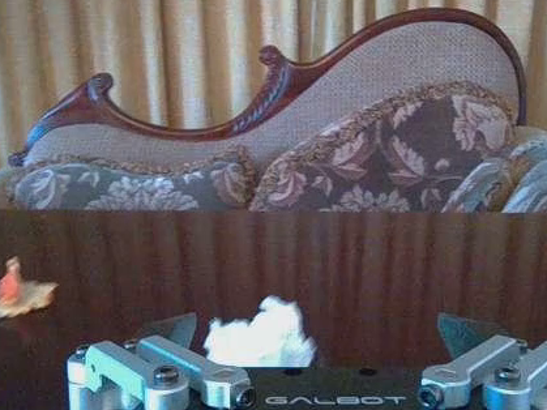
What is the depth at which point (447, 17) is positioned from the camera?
1.518 metres

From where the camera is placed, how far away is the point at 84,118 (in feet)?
5.518

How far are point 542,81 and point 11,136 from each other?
2.294 meters

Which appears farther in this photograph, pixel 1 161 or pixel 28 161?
pixel 1 161

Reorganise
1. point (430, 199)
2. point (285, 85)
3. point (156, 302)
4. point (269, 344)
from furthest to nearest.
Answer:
point (285, 85)
point (430, 199)
point (156, 302)
point (269, 344)

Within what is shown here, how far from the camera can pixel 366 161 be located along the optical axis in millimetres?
1373

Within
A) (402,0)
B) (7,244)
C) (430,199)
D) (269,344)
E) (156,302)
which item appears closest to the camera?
(269,344)

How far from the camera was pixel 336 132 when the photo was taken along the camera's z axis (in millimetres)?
1410

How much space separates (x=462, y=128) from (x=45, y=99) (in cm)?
175.8

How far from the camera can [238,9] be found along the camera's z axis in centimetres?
204.4

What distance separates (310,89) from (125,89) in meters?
0.933

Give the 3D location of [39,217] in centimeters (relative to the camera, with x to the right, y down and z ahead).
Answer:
(-22.9, 1.2, 50.8)

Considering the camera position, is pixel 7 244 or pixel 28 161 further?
pixel 28 161

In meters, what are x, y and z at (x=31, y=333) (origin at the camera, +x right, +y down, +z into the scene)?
(-0.141, 0.076, 0.303)

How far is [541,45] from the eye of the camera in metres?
2.002

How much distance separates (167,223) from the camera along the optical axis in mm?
479

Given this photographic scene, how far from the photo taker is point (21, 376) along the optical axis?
0.264m

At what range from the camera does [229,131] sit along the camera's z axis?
65.99 inches

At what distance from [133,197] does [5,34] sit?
1.213m

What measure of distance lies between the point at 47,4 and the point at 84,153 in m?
0.909

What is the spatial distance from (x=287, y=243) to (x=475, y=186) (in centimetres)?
77.6

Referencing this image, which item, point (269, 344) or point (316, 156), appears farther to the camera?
point (316, 156)

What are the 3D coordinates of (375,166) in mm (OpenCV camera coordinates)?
(275, -104, 1367)
